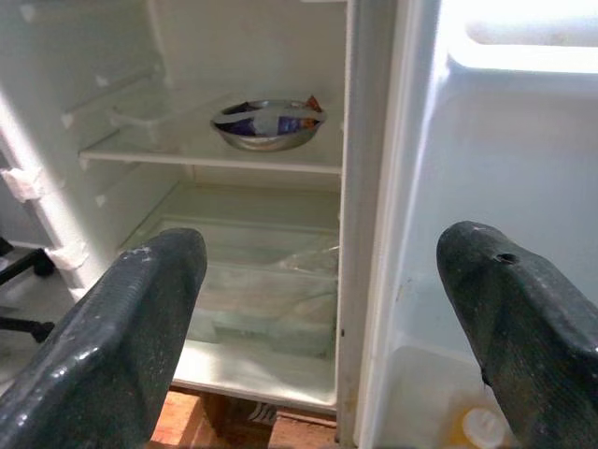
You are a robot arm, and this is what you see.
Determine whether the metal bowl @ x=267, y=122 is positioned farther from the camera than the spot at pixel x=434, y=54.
yes

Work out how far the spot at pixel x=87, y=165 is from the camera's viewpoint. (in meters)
0.535 m

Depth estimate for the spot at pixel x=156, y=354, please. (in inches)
2.8 in

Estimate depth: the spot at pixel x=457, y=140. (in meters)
0.208 m

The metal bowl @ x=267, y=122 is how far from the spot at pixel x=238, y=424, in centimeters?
63.5 cm

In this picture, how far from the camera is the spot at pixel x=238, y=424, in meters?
0.795 m

